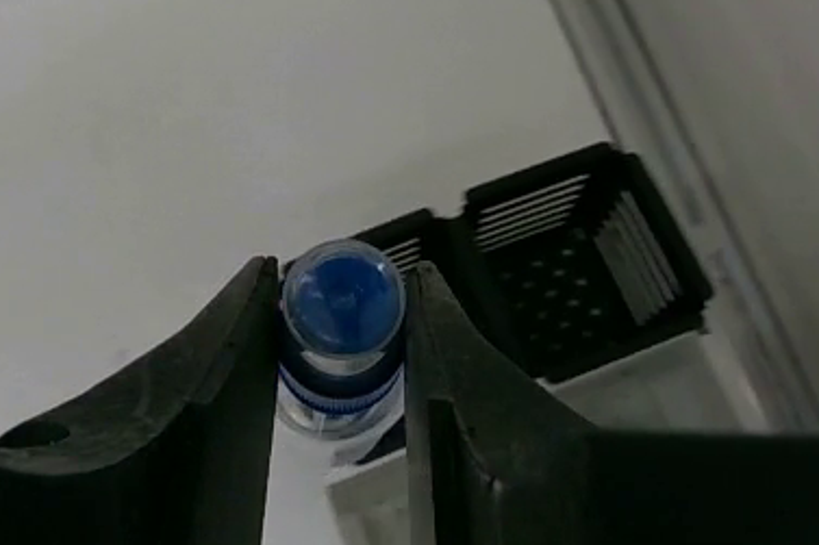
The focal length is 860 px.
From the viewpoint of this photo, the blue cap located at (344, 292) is 12.2 centimeters away.
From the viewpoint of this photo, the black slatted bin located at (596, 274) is 43.1 centimeters away.
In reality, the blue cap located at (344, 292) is 1.7 centimeters wide.
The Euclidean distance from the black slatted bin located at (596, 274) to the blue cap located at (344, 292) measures 33.2 centimeters.
